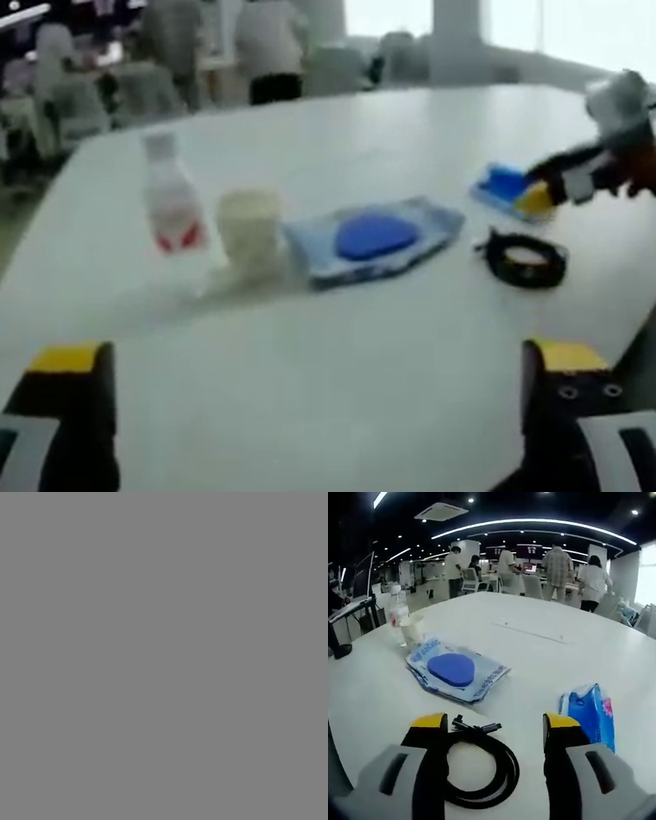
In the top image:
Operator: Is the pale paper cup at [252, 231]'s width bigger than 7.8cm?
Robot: nope
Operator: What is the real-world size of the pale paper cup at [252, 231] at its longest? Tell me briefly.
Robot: 9.7cm.
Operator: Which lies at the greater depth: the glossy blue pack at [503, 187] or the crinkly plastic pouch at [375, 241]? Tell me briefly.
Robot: I'd go with the glossy blue pack.
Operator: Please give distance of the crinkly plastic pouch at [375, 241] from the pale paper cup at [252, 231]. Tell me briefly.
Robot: Somewhere around 15.1cm.
